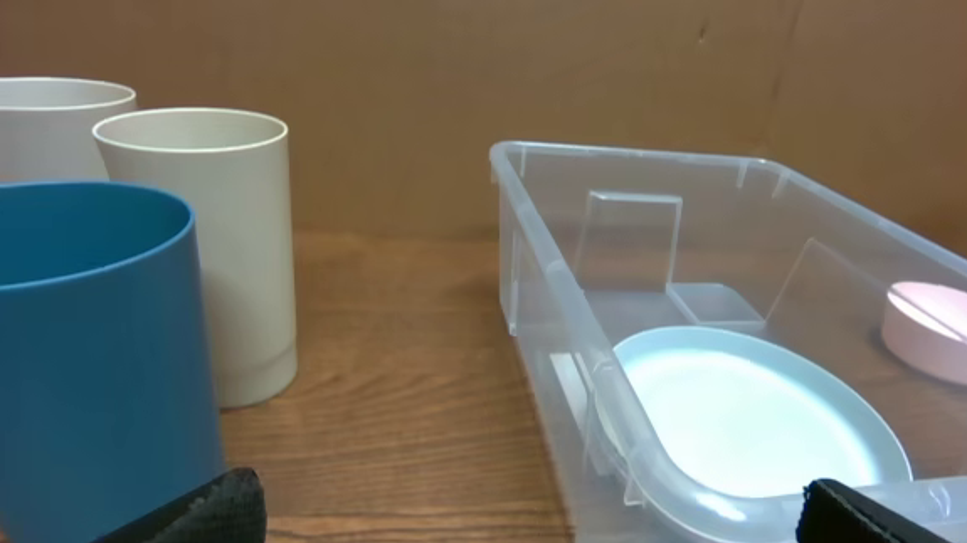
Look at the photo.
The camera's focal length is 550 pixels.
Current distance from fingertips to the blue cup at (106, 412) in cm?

17.7 centimeters, roughly.

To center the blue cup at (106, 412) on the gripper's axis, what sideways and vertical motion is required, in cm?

Go 15.0 centimeters to the left and 4.5 centimeters down.

